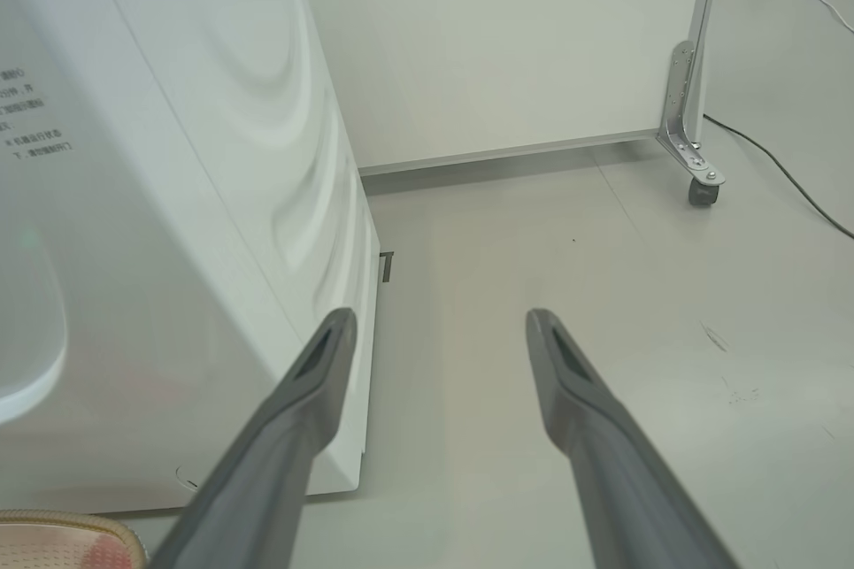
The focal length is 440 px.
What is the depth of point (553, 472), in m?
0.502
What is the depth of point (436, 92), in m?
0.800
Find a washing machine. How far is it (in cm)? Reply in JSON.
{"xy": [107, 170], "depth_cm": 20.5}
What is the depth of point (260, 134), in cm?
35.3
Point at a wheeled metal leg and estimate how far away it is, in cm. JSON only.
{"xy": [673, 139], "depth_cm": 85.1}
